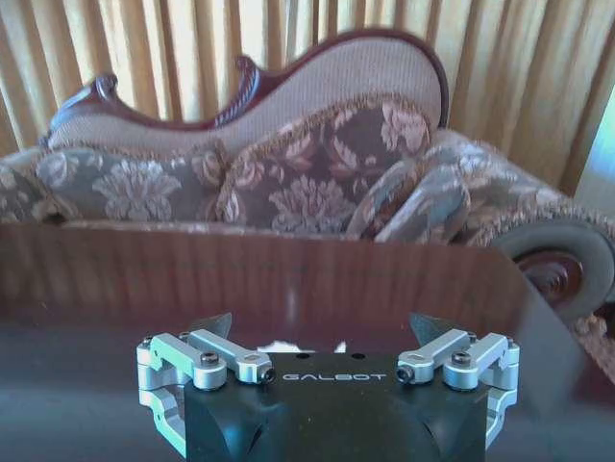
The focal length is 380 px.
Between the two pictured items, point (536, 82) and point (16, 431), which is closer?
point (16, 431)

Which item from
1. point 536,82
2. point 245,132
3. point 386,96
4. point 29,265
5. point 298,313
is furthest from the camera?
point 536,82

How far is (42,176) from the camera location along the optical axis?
1.34 meters

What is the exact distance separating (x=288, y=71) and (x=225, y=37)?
0.62 meters

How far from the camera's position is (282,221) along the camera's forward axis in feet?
4.34

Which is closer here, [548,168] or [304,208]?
[304,208]

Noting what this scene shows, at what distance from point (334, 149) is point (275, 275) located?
0.98 metres

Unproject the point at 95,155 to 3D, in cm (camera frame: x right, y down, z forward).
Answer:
(-75.9, -28.3, 136.0)

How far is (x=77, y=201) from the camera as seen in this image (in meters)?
1.35

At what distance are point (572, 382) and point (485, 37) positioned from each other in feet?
6.66

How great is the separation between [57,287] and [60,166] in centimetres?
121.9

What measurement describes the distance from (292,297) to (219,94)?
6.231 ft

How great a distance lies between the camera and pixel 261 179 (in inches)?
51.68

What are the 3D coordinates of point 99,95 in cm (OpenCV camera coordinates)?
(-83.1, -55.9, 151.5)

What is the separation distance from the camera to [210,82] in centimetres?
197.0

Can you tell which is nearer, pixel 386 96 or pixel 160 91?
pixel 386 96

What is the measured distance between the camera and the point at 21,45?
1921mm

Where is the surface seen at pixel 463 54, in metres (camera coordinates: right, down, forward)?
(0.804, -0.898, 1.872)

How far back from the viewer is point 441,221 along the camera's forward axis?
2.578 feet

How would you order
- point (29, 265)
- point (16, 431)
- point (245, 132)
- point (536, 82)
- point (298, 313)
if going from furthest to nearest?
point (536, 82) → point (245, 132) → point (29, 265) → point (298, 313) → point (16, 431)

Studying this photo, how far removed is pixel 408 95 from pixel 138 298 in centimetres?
131.0

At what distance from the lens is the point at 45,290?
1.099ft

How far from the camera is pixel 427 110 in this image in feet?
4.64
